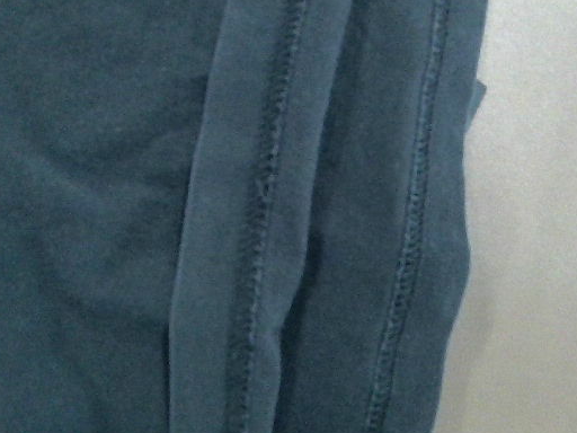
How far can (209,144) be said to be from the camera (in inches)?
5.39

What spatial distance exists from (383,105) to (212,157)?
4.9 cm

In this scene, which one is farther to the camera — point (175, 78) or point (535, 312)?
point (535, 312)

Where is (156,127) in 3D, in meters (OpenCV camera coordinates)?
(-0.034, -0.023, 0.135)

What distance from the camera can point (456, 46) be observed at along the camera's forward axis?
15.2 centimetres

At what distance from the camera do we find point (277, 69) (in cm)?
13.8

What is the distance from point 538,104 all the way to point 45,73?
0.142m

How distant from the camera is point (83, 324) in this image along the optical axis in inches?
5.13

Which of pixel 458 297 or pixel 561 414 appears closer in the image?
pixel 458 297

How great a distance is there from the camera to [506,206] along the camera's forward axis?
0.162 meters

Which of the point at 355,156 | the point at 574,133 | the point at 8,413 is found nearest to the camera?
the point at 8,413

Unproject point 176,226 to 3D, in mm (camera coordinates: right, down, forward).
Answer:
(-29, 3, 136)

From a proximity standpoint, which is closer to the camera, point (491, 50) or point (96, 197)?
point (96, 197)

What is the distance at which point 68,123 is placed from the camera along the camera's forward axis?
0.428 ft

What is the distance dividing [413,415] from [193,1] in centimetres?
12.7

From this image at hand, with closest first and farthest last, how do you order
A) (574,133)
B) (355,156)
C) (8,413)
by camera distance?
(8,413) < (355,156) < (574,133)

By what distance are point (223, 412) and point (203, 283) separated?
3.4cm

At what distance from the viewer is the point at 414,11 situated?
14.6cm

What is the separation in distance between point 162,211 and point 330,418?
0.238ft

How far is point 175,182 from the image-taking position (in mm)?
136

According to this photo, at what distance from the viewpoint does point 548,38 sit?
0.163 m

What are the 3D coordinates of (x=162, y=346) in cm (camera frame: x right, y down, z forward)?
(-3.3, 3.4, 13.5)
